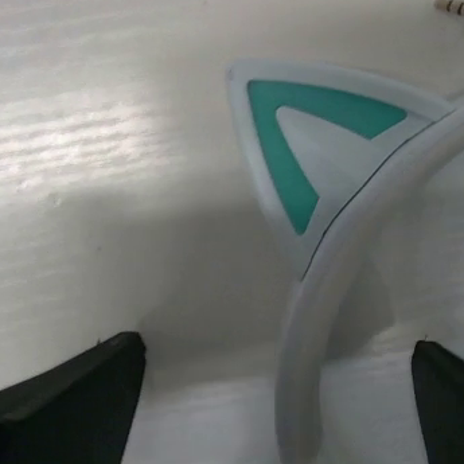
- the teal-and-white cat ear at (x=318, y=125) L-R distance from jaws: 1.1 cm right
- the headphones at (x=342, y=143) horizontal offset from tool tip: 1.7 cm right
- fingertip plane to the headphones at (x=342, y=143): 3.0 cm
- the teal-and-white cat ear at (x=318, y=125) depth (from camera): 13.2 cm
